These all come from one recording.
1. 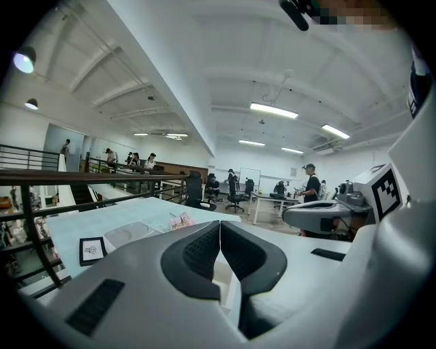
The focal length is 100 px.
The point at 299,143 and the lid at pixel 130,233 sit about 22 ft from each other.
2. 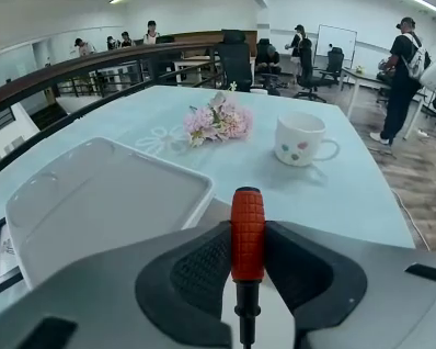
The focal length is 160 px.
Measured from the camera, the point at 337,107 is 2 ft away.
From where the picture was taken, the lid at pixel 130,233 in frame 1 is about 1 ft away.
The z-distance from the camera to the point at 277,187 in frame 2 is 1 ft.
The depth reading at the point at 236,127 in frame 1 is 15 ft.
